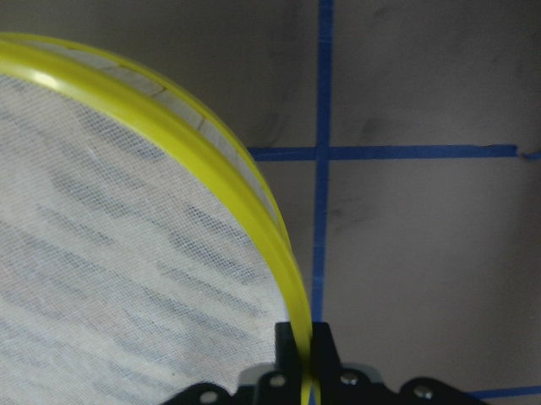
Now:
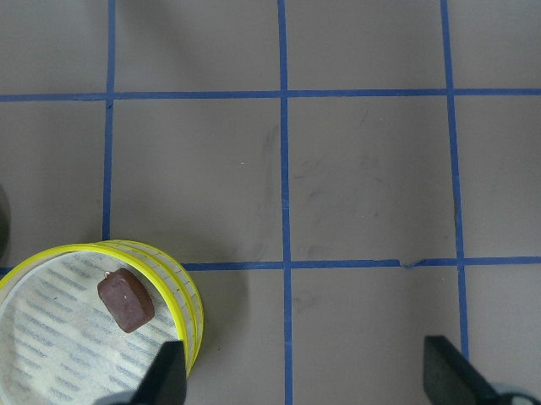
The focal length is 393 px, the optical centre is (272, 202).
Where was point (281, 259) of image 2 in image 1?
[312, 143]
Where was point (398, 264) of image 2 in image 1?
[514, 153]
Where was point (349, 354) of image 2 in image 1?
[410, 291]
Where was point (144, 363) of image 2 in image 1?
[64, 355]
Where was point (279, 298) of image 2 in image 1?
[305, 210]
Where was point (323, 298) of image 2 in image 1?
[380, 209]
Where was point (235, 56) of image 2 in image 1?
out of view
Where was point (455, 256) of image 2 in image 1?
out of view
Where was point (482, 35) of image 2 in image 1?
out of view
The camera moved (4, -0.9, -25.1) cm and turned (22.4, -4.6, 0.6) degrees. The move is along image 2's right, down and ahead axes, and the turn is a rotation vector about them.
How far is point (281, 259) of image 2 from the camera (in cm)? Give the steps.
In image 1: (312, 143)
Lens distortion: small
Without the rotation = (312, 143) rotated by (-22.4, 4.6, -0.6) degrees = (346, 299)
Shift in x = 346 - 281 = 65 px
Pixels from centre = 346 - 272 = 74 px
Depth = (focal length × move right - pixels from centre × move ahead) / shift = (393 × 4 - 74 × (-25.1)) / 65 = (1572 - (-1857.4)) / 65 = 3429.4 / 65 = 52.8 cm
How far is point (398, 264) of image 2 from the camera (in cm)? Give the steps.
In image 1: (514, 153)
Lens distortion: small
Without the rotation = (514, 153) rotated by (-22.4, 4.6, -0.6) degrees = (568, 308)
Shift in x = 568 - 398 = 170 px
Pixels from centre = 568 - 272 = 296 px
Depth = (focal length × move right - pixels from centre × move ahead) / shift = (393 × 4 - 296 × (-25.1)) / 170 = (1572 - (-7429.6)) / 170 = 9001.6 / 170 = 53.0 cm
